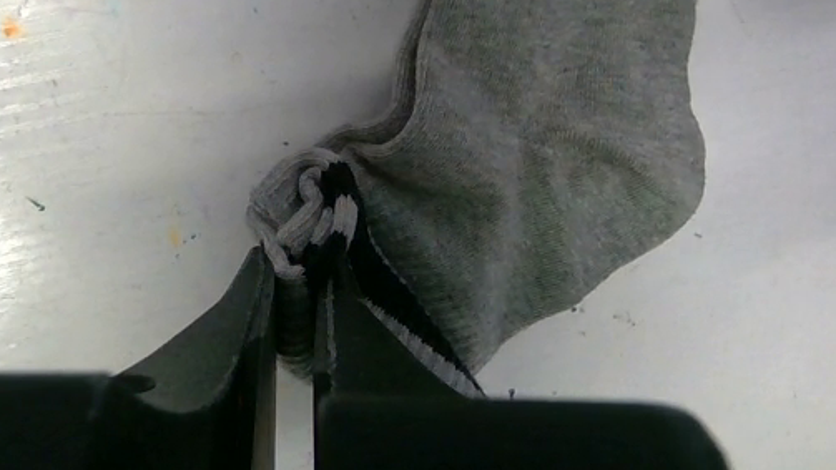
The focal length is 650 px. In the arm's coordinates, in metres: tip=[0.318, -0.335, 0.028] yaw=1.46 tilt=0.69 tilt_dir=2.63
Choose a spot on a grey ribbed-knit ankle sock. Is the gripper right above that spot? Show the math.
Grey ribbed-knit ankle sock: at (531, 160)
Where the gripper would land: (289, 243)
Gap right in the image ~ 0.065 m
Gap up in the image ~ 0.018 m
Image right, in the arm's axes = (cos(yaw), sin(yaw)) = (cos(1.46), sin(1.46)) = (0.111, 0.994)
Image up, in the arm's axes = (-sin(yaw), cos(yaw)) = (-0.994, 0.111)
Move = gap right * image right + gap up * image up = 0.065 * (0.111, 0.994) + 0.018 * (-0.994, 0.111) = (-0.011, 0.067) m
Goal = tip + move = (0.318, -0.335) + (-0.011, 0.067) = (0.307, -0.268) m
Length of the move = sqrt((-0.011)**2 + 0.067**2) = 0.068 m
Lined up (within 0.02 m)? 0.068 >= 0.02, so no
